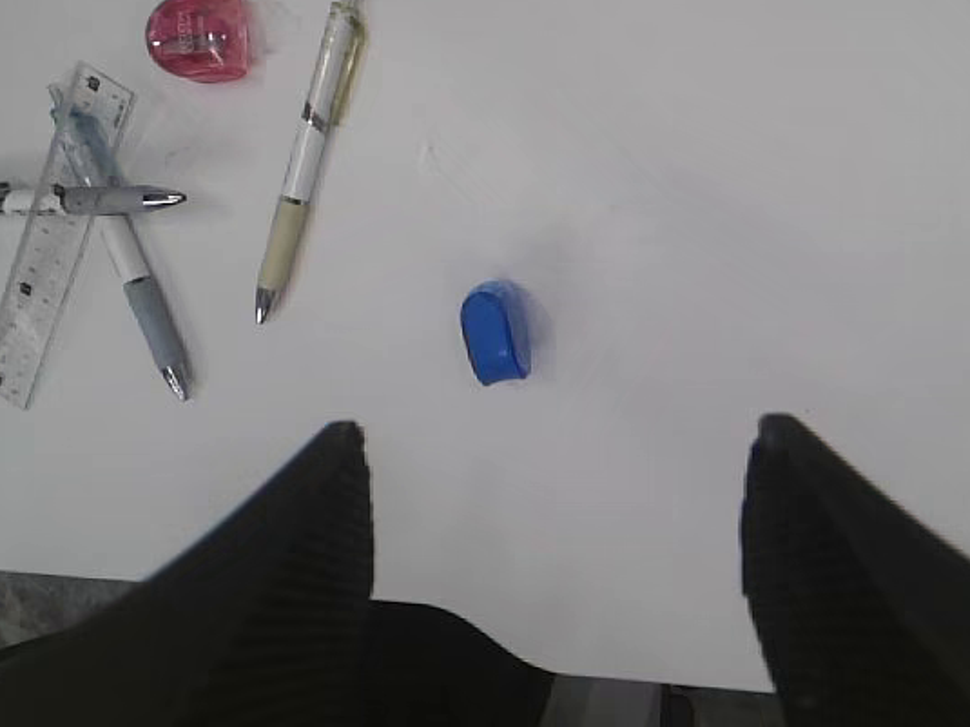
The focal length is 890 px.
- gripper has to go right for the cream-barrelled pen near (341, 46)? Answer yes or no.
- No
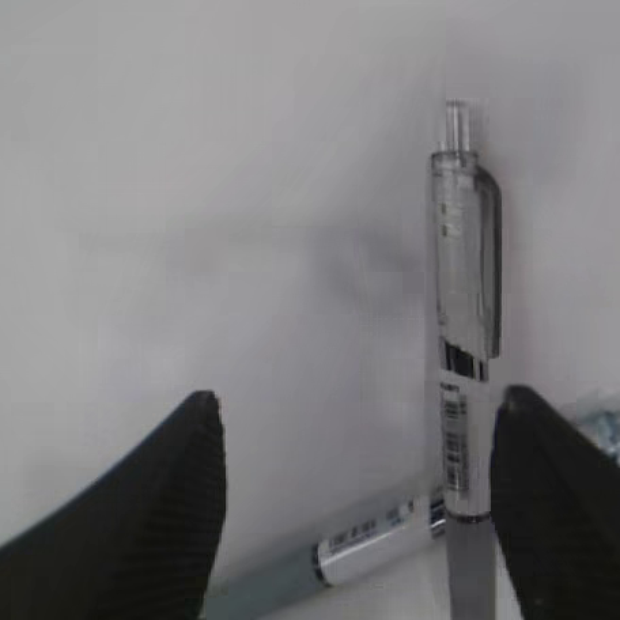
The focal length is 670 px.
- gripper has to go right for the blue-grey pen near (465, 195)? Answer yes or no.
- Yes
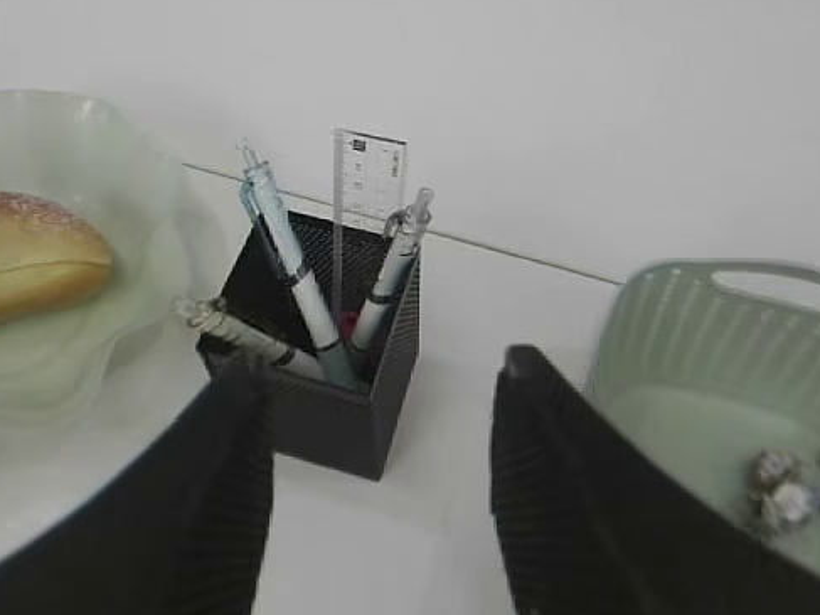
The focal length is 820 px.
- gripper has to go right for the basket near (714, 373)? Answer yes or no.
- Yes
